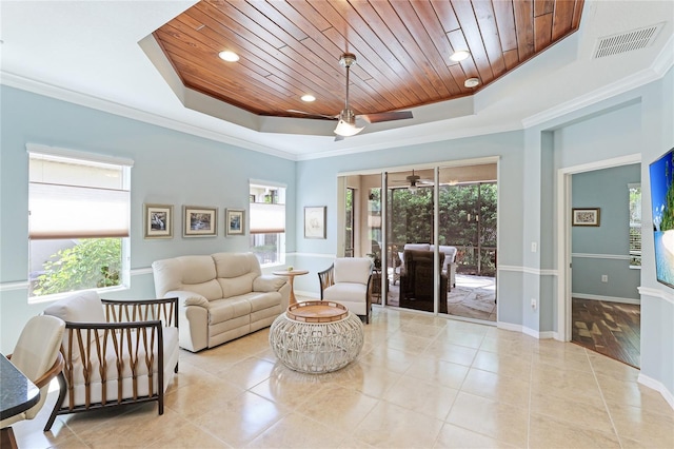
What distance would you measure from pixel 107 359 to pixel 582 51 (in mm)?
4324

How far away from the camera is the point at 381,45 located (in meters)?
2.78

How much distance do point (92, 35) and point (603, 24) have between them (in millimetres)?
3600

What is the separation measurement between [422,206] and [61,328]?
460 centimetres

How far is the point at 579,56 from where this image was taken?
259 centimetres

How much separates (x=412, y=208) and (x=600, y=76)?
9.40 ft

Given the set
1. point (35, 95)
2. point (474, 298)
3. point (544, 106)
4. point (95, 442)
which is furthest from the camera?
point (474, 298)

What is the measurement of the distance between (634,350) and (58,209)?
6462mm

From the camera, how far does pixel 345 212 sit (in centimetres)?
606

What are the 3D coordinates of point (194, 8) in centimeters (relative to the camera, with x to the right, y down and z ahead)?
(-102, -154, 227)

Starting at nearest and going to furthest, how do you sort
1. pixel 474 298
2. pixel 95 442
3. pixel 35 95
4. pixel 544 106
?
pixel 95 442
pixel 35 95
pixel 544 106
pixel 474 298

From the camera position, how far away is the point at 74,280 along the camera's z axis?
11.5ft

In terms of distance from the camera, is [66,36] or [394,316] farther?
[394,316]

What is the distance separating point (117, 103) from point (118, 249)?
1706mm

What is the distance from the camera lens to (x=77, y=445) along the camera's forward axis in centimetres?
206

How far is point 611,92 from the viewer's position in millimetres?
3145

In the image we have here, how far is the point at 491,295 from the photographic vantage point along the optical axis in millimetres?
4734

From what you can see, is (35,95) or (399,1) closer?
(399,1)

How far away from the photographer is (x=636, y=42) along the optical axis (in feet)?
7.80

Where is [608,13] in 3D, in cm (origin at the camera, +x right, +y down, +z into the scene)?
(174, -136, 205)

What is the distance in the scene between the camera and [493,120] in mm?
4203

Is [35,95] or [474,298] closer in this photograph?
[35,95]

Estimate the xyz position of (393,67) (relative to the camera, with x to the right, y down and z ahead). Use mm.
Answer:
(568, -1576, 3205)
